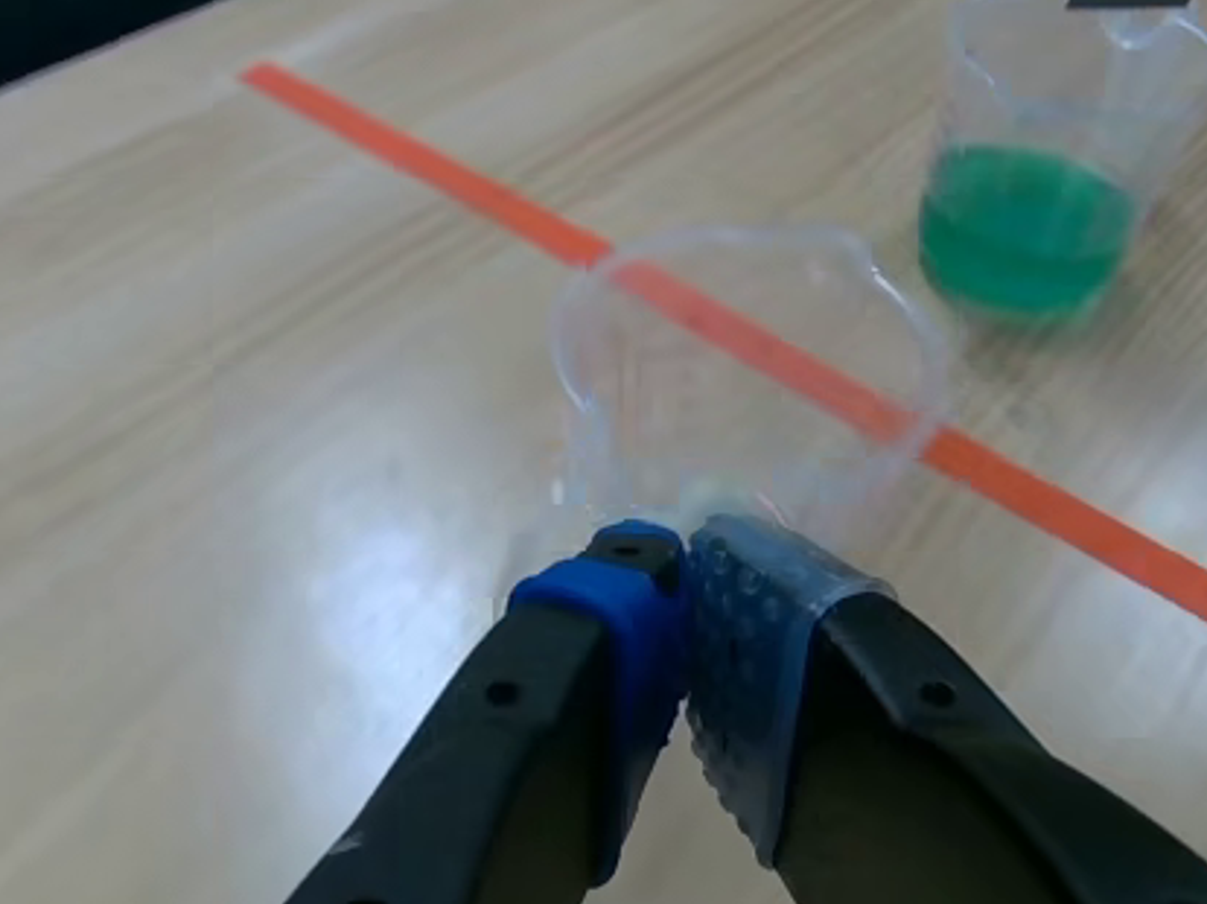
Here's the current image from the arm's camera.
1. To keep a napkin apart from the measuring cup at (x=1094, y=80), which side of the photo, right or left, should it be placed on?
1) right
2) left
2) left
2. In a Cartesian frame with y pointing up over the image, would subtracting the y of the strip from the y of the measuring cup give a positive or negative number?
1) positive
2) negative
1) positive
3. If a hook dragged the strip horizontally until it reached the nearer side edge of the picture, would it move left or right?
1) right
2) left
1) right
